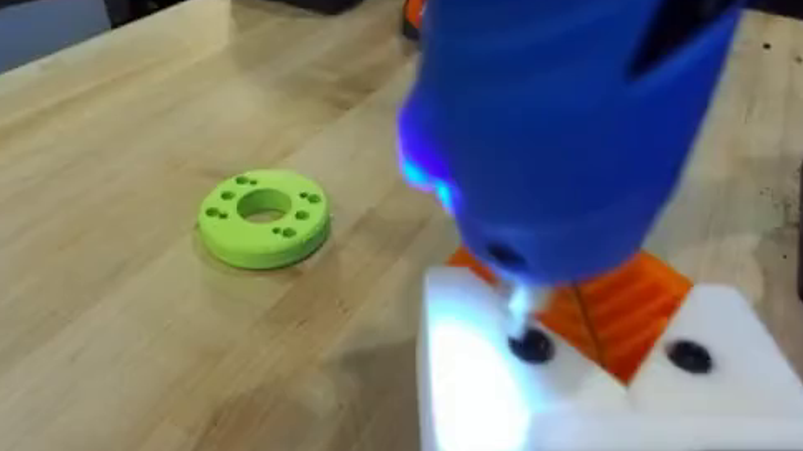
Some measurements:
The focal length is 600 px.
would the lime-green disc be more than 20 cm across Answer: no
